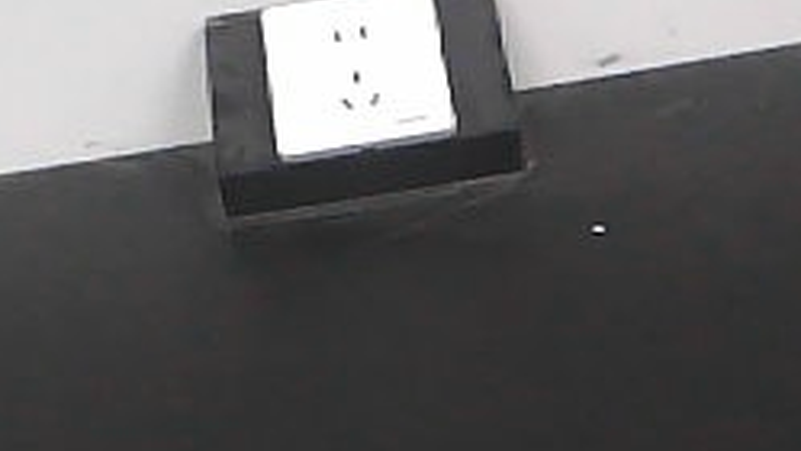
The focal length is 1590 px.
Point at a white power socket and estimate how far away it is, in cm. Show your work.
Position in the image: (355, 62)
Opposite edges: (272, 84), (441, 58)
Size in the image = √((441 − 272)² + (84 − 58)²) = 171 px
Actual size ≈ 8.2 cm
Distance from the camera = focal length × actual size ÷ size in the image = 1590 × 8.2 ÷ 171 = 76.2 cm
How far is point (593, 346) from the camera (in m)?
0.634
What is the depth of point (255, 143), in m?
0.754
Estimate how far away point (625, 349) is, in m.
0.631
